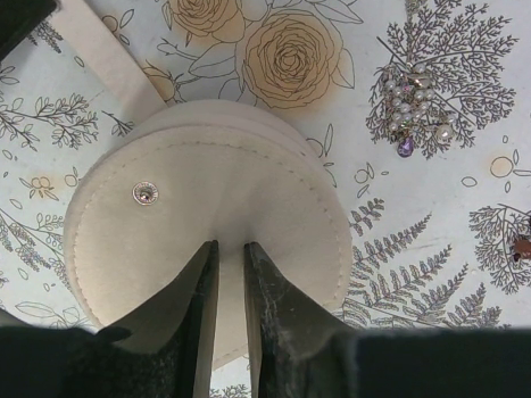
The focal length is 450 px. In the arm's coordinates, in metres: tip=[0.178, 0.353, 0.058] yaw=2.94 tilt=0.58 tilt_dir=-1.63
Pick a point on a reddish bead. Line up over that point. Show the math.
Reddish bead: pixel (523, 247)
Going straight down, the gripper lands at: (244, 202)
Gap right in the image ≈ 0.122 m
Gap up in the image ≈ -0.016 m
Image right, in the arm's axes = (cos(yaw), sin(yaw)) = (cos(2.94), sin(2.94)) = (-0.980, 0.200)
Image up, in the arm's axes = (-sin(yaw), cos(yaw)) = (-0.200, -0.980)
Move = gap right · image right + gap up · image up = 0.122 · (-0.980, 0.200) + (-0.016) · (-0.200, -0.980) = (-0.116, 0.040) m
New position = tip + move = (0.178, 0.353) + (-0.116, 0.040) = (0.062, 0.393) m
Length of the move = √((-0.116)² + 0.040²) = 0.123 m
Lined up to begin with (within 0.02 m)? 0.123 ≥ 0.02, so no
